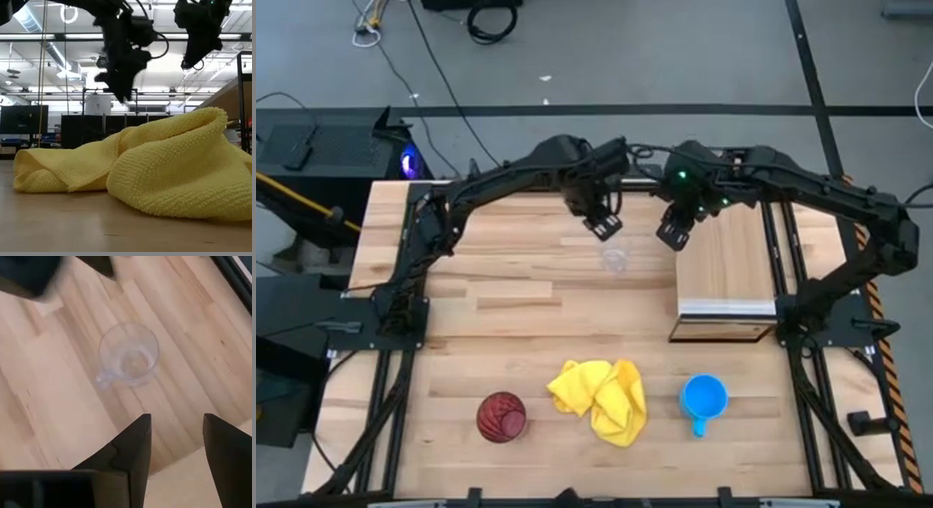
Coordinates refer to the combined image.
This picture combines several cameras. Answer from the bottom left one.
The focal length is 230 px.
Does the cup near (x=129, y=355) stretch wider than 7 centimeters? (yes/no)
Yes
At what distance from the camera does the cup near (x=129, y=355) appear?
356 millimeters, roughly.
